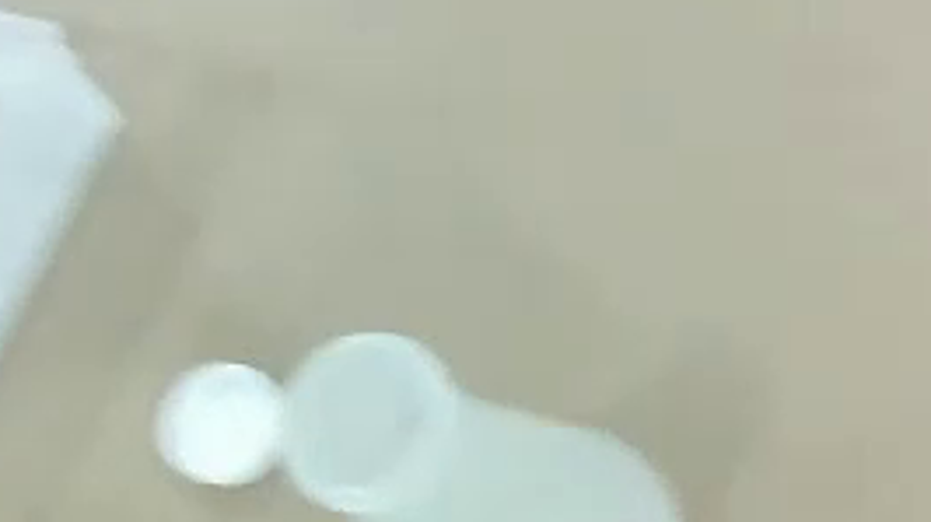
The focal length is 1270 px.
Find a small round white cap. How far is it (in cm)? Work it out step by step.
Pixel: (218, 422)
Opposite edges: (220, 362), (220, 485)
Span in the image = 485 - 362 = 123 px
Actual span ≈ 5.5 cm
Depth = focal length × actual span / span in the image = 1270 × 5.5 / 123 = 56.8 cm
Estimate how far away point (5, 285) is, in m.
0.635
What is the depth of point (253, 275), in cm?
58.3
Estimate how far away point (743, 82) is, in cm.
51.1
